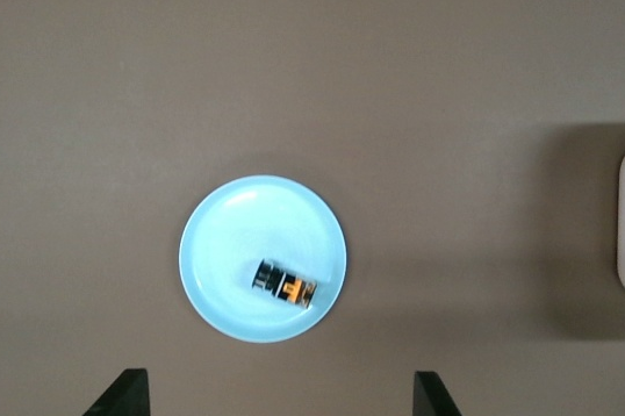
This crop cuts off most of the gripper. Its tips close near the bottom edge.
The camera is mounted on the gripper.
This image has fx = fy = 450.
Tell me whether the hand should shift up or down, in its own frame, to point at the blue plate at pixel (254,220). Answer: Up
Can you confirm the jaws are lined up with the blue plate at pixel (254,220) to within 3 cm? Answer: No
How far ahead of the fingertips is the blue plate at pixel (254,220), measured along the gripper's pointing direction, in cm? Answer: About 36 cm
